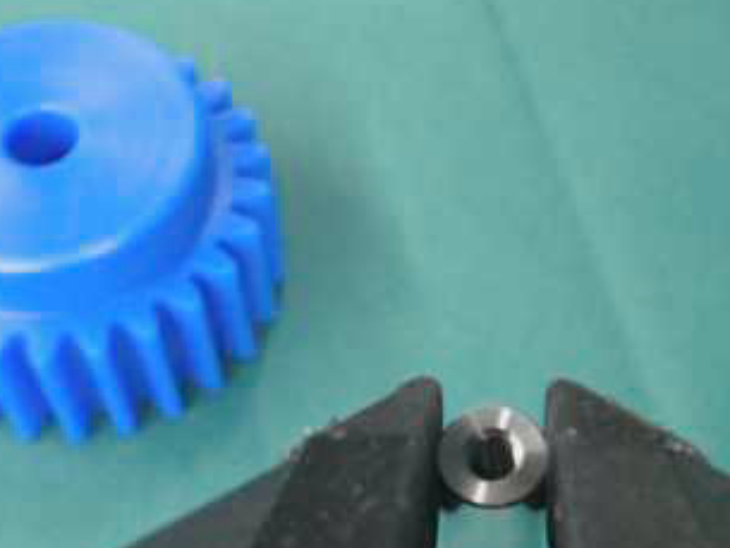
<question>What distance separates the shaft at (499, 453) from the surface at (266, 388)?</question>
<answer>~166mm</answer>
<question>i need the depth for the shaft at (499, 453)</question>
<answer>~146mm</answer>
<question>Depth to the surface at (534, 321), please.</question>
<answer>~314mm</answer>
<question>Camera distance of the surface at (70, 439)?</question>
<answer>~302mm</answer>
<question>Depth of the surface at (202, 32) from the viewer?</question>
<answer>~365mm</answer>
